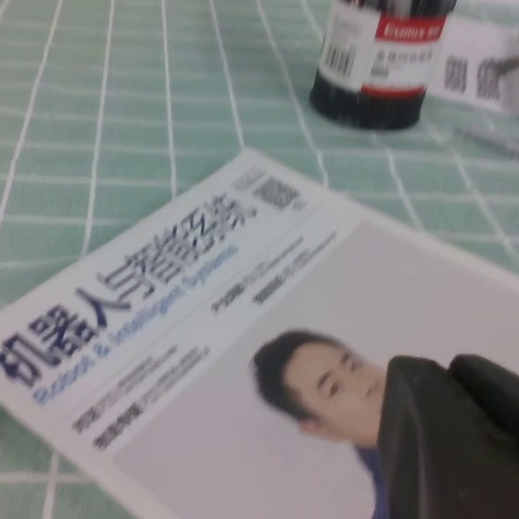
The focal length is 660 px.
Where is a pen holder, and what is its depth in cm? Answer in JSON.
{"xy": [378, 62], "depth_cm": 45.3}
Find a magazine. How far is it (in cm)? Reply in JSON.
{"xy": [204, 323], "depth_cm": 29.1}
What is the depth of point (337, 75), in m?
0.474
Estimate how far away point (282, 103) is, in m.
0.509
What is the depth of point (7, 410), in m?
0.250
